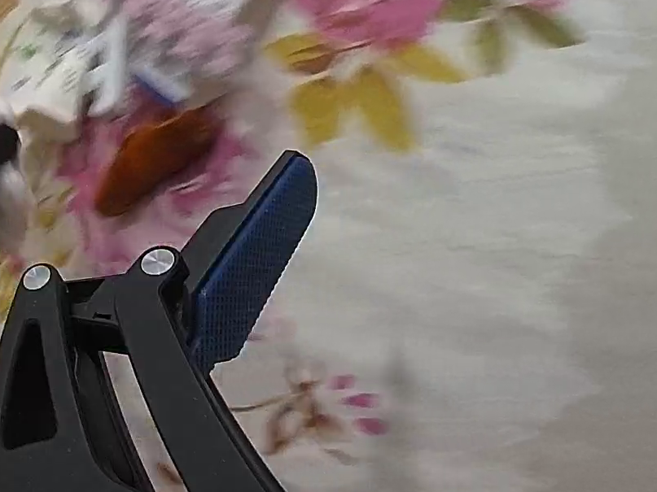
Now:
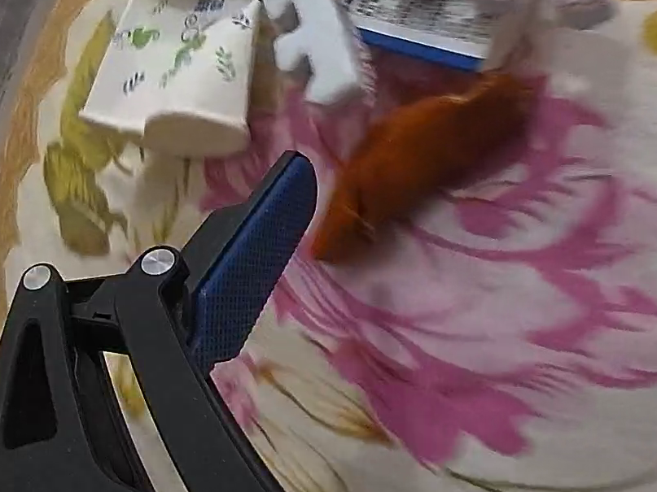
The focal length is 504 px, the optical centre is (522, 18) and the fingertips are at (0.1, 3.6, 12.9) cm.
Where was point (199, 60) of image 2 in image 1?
[56, 74]
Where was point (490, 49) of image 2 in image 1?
[193, 95]
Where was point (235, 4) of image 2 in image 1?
[85, 37]
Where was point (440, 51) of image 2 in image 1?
[167, 92]
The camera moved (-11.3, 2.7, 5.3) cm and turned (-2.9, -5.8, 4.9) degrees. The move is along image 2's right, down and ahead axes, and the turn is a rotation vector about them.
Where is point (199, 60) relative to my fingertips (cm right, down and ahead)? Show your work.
Same point in image 1: (56, 74)
Lens distortion: too large to triangulate
Depth ≈ 15.5 cm
Right of the camera ≈ -11.7 cm
Down from the camera ≈ 1.5 cm
From the fingertips = (right, down, depth) − fingertips = (-11.7, 1.5, 15.5) − (0.1, 3.6, 12.9) = (-11.8, -2.1, 2.6) cm
If I closed now, would that point be between the fingertips? no
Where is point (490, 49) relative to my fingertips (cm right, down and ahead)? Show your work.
Same point in image 1: (193, 95)
Lens distortion: too large to triangulate
Depth ≈ 14.3 cm
Right of the camera = (x − centre x) × depth ÷ focal length = (490 − 522) × 14.3 ÷ 504 = -0.9 cm
Down from the camera = (y − centre y) × depth ÷ focal length = (49 − 18) × 14.3 ÷ 504 = 0.9 cm
From the fingertips = (right, down, depth) − fingertips = (-0.9, 0.9, 14.3) − (0.1, 3.6, 12.9) = (-1.0, -2.7, 1.4) cm
If I closed now, would that point be between the fingertips? no
